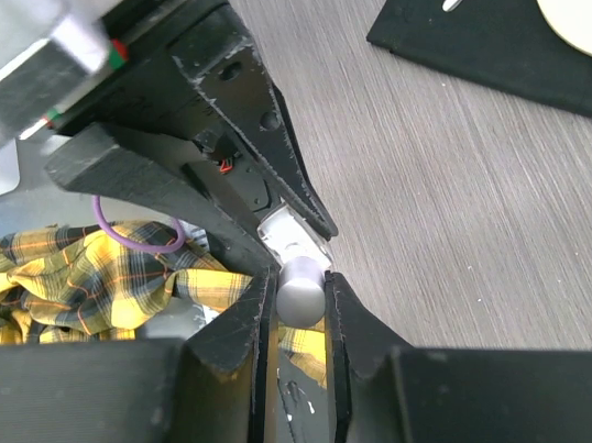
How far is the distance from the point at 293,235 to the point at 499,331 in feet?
1.074

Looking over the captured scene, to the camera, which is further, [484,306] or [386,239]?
[386,239]

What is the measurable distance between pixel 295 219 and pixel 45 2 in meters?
0.134

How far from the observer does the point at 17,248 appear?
0.535 m

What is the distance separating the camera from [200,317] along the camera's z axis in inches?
20.32

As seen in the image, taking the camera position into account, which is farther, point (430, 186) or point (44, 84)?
point (430, 186)

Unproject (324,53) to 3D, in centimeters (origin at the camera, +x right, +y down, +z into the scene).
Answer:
(3.4, -20.2, 51.8)

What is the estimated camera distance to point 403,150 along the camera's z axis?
18.65 inches

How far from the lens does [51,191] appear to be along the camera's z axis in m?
0.602

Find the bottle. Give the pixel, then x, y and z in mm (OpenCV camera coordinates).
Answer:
(292,233), at (-2, 5, 186)

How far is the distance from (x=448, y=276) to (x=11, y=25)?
1.425 ft

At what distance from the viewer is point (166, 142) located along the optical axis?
16.6cm

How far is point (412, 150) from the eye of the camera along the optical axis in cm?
47.1

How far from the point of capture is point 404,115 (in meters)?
0.479

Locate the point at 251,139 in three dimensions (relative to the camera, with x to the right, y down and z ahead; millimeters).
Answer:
(-16, -29, 155)

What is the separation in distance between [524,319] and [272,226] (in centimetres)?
33.8

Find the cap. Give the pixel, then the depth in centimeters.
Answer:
[300,294], 12.5 centimeters

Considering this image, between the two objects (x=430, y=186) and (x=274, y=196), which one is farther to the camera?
(x=274, y=196)

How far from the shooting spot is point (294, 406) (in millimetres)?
467
